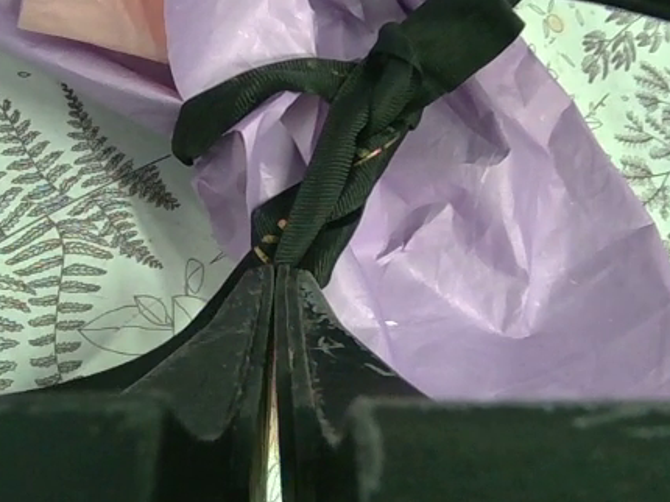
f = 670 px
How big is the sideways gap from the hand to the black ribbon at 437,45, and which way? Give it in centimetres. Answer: Right: 4 centimetres
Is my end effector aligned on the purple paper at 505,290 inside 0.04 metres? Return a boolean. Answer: False
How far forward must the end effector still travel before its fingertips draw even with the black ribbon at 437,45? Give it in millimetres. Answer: 57 millimetres
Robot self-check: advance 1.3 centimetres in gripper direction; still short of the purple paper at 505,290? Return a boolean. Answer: True
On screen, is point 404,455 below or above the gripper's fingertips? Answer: Below
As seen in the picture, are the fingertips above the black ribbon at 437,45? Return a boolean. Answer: False
